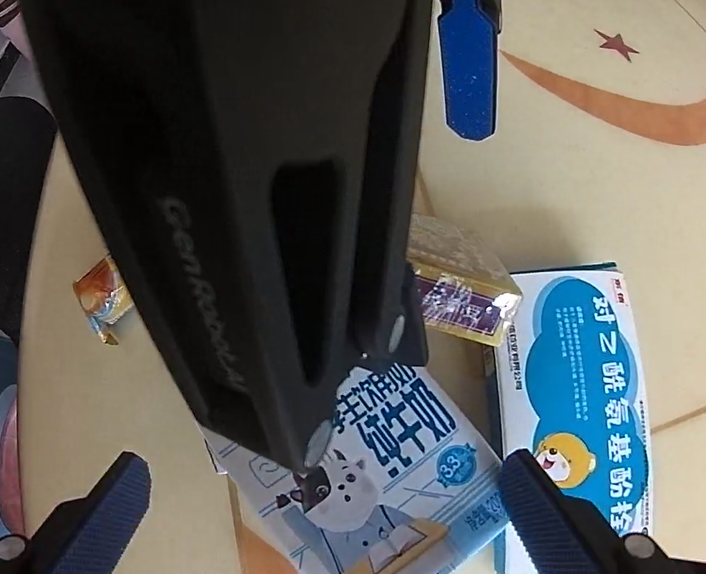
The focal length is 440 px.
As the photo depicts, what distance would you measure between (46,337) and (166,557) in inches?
4.92

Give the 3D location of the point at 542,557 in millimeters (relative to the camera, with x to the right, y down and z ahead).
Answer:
(46, 61, 81)

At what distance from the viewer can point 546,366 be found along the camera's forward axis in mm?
143

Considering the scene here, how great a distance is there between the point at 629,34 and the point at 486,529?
36.2cm

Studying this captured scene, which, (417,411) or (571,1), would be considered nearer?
(417,411)

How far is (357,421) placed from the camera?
0.396 ft

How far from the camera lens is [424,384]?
0.407 feet

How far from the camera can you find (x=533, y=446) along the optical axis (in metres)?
0.134

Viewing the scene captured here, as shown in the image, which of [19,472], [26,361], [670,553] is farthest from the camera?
[26,361]

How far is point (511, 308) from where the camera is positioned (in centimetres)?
12.6

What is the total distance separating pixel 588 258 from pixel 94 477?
0.800ft

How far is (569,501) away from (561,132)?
0.198m

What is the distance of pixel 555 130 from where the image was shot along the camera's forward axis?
0.213 metres

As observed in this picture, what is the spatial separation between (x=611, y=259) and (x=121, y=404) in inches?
9.17

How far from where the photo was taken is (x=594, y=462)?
0.128 m

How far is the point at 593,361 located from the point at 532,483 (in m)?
0.069

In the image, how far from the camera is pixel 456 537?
0.105 meters

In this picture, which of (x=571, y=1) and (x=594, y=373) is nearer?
(x=594, y=373)

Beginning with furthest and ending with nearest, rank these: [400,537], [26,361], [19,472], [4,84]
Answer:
[4,84], [26,361], [19,472], [400,537]

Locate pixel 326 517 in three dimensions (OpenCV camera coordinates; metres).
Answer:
(-0.007, 0.063, 0.109)

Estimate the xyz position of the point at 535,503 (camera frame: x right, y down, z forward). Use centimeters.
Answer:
(4.4, 5.0, 8.9)

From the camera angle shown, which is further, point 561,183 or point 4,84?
point 4,84

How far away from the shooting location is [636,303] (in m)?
0.174
